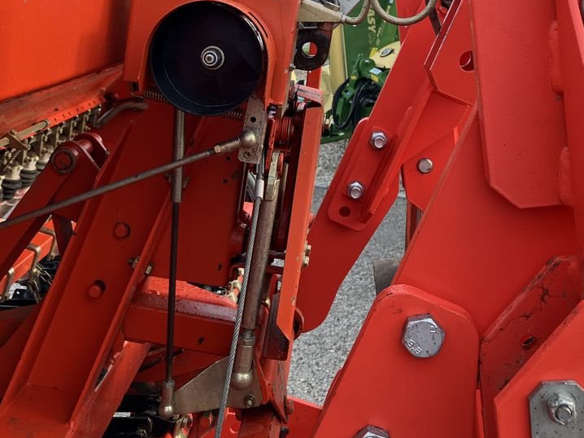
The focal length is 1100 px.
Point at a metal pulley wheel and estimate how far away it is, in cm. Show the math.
Position in the image: (206, 57)
Edges: (150, 54), (263, 61)
Size in pixels = √((263 - 150)² + (61 - 54)²) = 113 px
Physical size ≈ 14.0 cm
Distance = focal length · physical size / size in pixels = 1100 · 14.0 / 113 = 136.3 cm
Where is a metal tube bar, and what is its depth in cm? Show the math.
Position in the image: (174, 263)
Edges: (165, 416), (180, 111)
Size in pixels = √((180 - 165)² + (416 - 111)²) = 305 px
Physical size ≈ 44.9 cm
Distance = focal length · physical size / size in pixels = 1100 · 44.9 / 305 = 161.9 cm
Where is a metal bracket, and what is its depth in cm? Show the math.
Position in the image: (211, 392)
Edges: (174, 396), (259, 387)
Size in pixels = √((259 - 174)² + (396 - 387)²) = 85 px
Physical size ≈ 13.4 cm
Distance = focal length · physical size / size in pixels = 1100 · 13.4 / 85 = 173.4 cm
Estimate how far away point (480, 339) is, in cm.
129.9
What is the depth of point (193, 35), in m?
1.35
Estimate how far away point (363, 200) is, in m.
2.32
